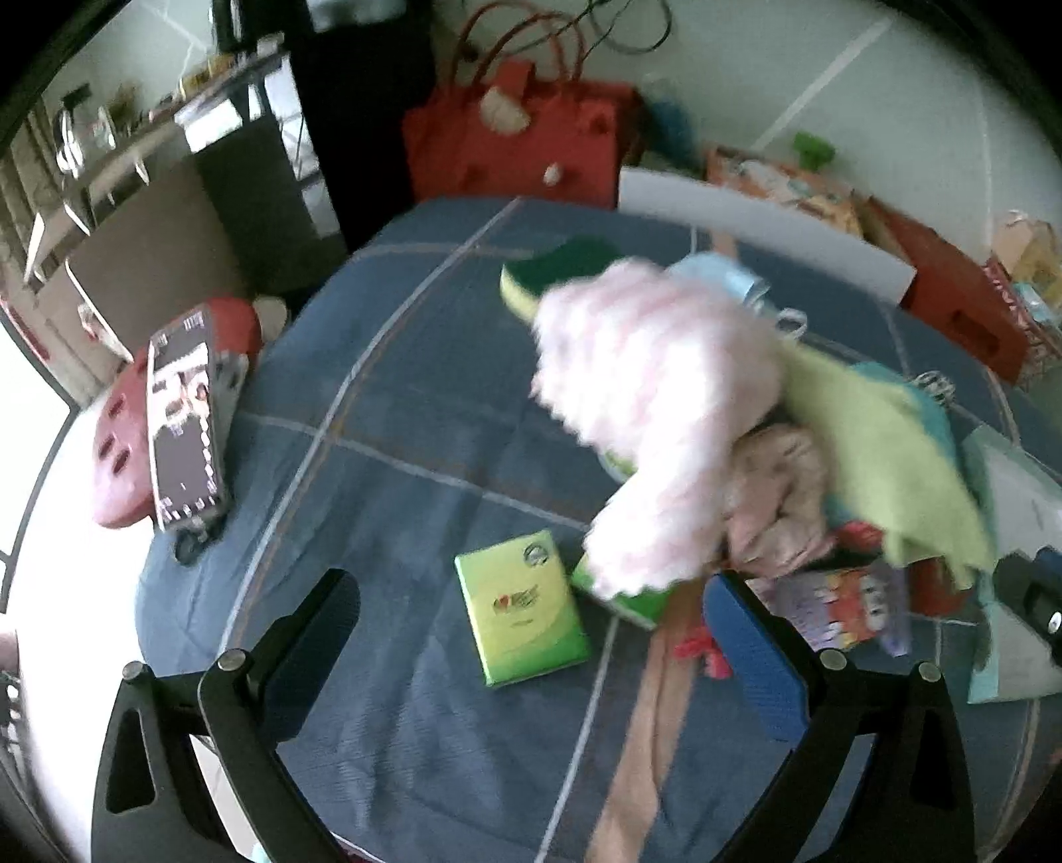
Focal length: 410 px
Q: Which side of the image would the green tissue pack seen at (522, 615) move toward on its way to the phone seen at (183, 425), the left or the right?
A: Left.
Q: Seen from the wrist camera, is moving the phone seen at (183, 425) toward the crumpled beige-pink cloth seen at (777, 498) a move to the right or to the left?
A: Right.
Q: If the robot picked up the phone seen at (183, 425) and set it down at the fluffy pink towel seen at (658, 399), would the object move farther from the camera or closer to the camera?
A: Closer.
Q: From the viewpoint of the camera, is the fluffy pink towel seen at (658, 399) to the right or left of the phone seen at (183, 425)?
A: Right.
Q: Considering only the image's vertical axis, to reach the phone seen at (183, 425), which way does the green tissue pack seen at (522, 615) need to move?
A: Up.
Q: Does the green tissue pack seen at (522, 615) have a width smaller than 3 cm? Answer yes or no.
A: No.
